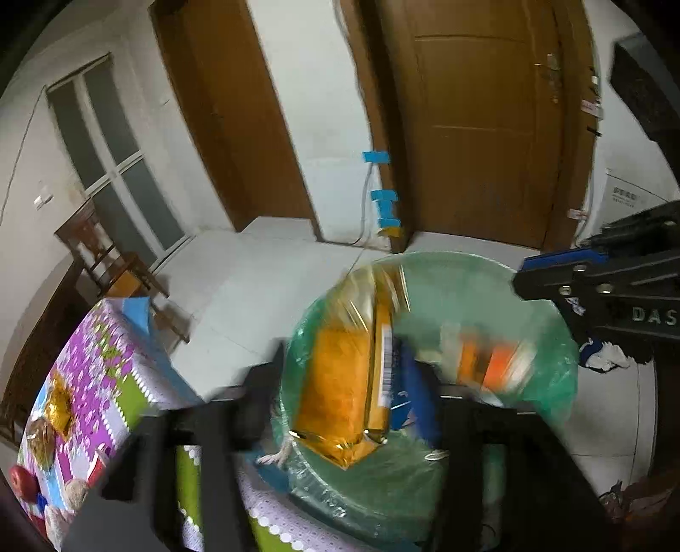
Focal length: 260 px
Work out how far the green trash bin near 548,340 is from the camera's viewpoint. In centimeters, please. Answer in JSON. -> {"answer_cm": 17.4}
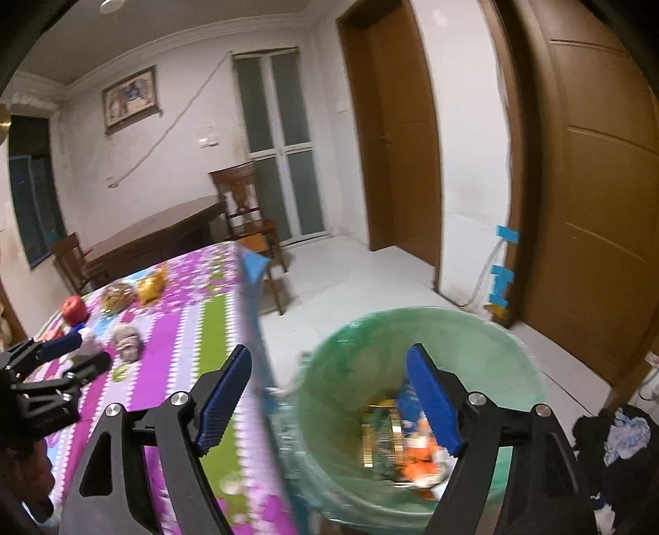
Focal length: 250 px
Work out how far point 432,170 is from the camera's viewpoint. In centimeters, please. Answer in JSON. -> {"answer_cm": 148.1}
